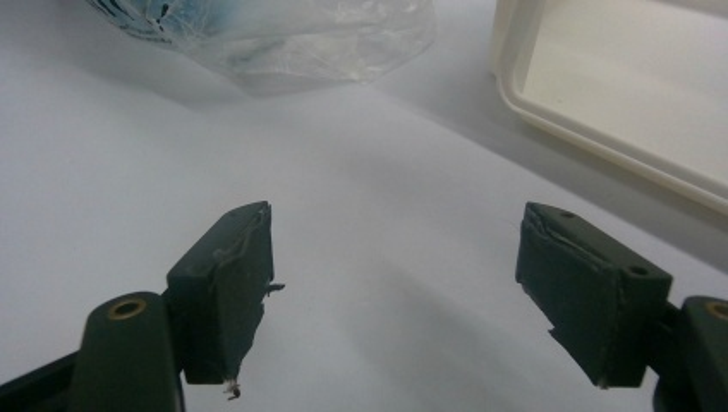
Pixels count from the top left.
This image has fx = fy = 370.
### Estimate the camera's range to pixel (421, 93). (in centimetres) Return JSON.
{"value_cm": 20.3}

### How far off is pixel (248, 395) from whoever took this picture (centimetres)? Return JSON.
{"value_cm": 11.7}

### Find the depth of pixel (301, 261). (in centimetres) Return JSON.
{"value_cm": 14.4}

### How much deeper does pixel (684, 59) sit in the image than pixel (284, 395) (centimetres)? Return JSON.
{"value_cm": 9.5}

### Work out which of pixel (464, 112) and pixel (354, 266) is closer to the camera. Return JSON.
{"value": "pixel (354, 266)"}

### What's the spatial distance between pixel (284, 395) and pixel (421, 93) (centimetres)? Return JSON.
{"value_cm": 15.9}

